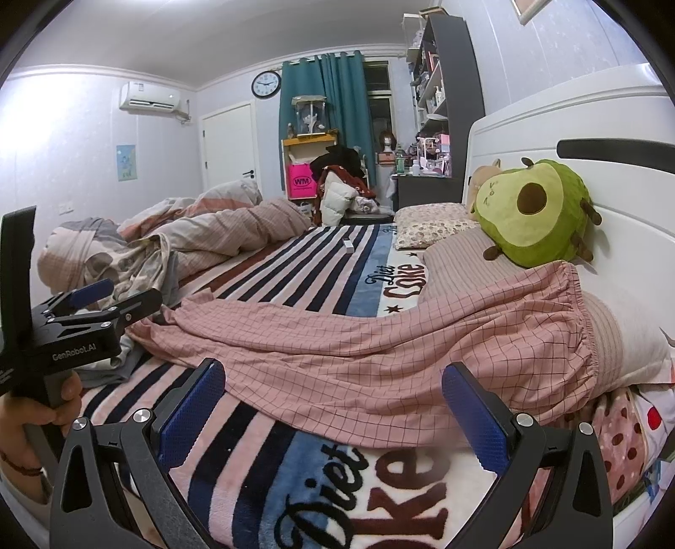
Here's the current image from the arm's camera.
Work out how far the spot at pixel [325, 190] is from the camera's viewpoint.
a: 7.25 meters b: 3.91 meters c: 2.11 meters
c: 2.11 meters

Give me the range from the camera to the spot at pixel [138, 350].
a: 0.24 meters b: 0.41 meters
b: 0.41 meters

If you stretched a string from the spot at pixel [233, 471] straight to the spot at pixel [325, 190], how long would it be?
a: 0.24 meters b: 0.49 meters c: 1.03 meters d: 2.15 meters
d: 2.15 meters

